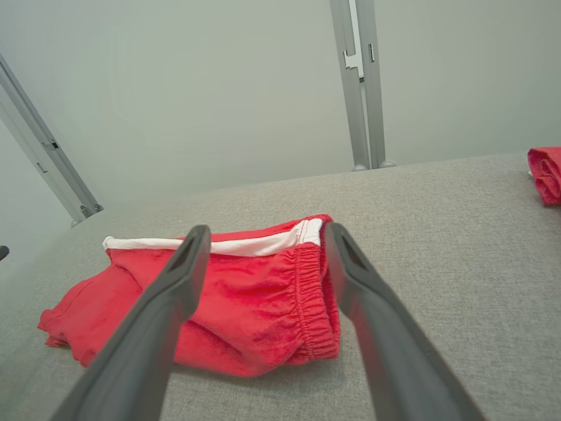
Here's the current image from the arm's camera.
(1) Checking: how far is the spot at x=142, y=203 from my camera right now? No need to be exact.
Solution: 570 millimeters
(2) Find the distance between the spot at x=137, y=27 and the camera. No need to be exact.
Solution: 656 millimeters
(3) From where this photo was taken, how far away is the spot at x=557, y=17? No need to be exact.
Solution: 490 millimeters
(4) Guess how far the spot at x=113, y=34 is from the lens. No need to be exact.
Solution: 679 millimeters
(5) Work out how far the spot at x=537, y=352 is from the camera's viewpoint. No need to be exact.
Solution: 178 millimeters
